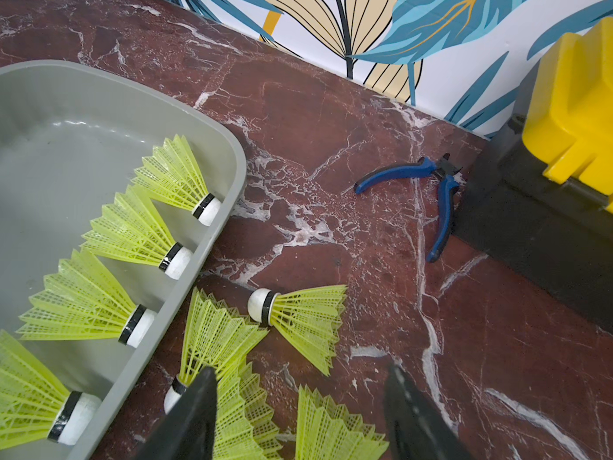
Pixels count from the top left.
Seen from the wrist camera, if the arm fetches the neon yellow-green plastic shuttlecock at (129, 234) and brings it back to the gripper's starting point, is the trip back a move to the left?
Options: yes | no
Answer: no
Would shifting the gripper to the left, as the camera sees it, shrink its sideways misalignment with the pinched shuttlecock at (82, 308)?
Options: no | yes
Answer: yes
